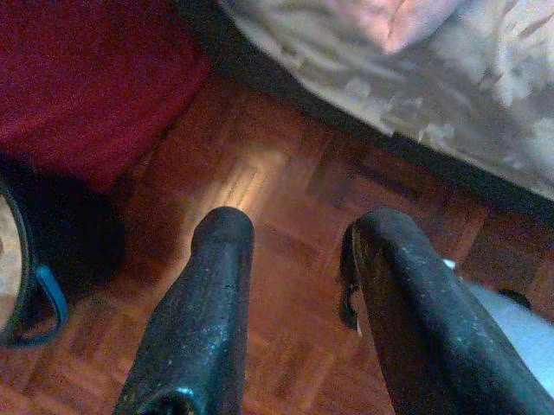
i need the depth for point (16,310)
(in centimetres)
approx. 38.9 cm
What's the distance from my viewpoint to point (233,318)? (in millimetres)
approx. 61 mm
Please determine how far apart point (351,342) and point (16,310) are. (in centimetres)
approx. 53.4 cm
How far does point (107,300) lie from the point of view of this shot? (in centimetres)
approx. 70.1 cm
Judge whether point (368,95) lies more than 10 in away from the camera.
yes
